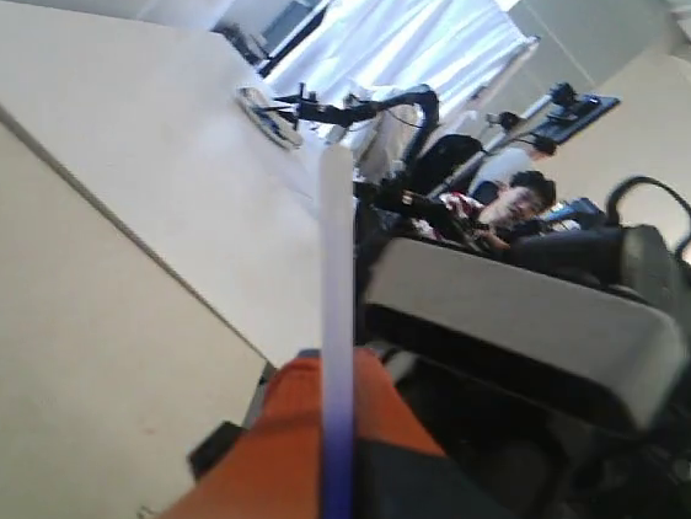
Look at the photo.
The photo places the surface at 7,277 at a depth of 0.56 meters.
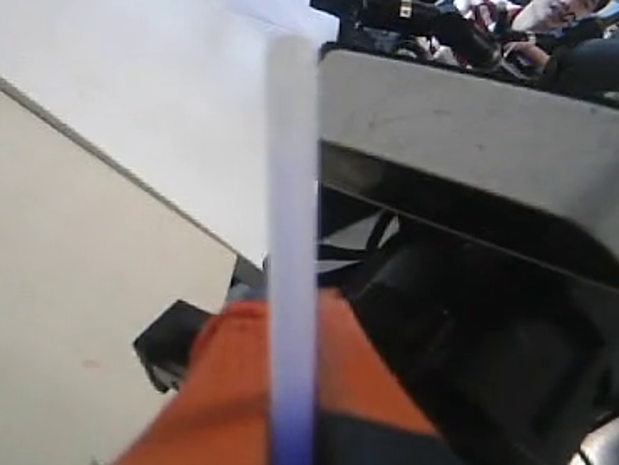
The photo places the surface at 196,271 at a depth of 0.75 meters.
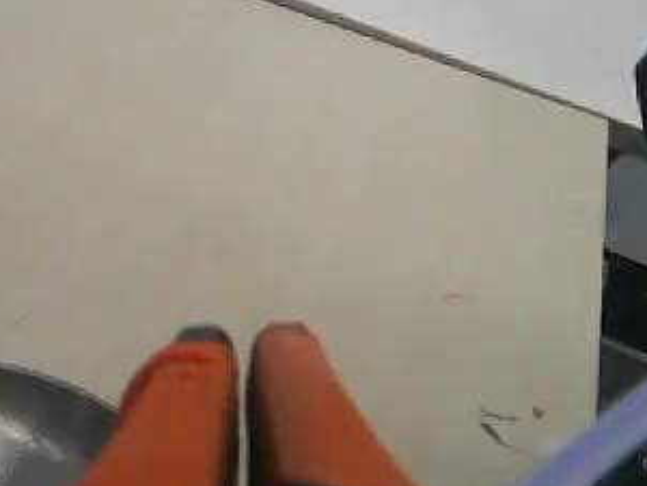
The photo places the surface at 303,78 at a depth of 0.73 meters.
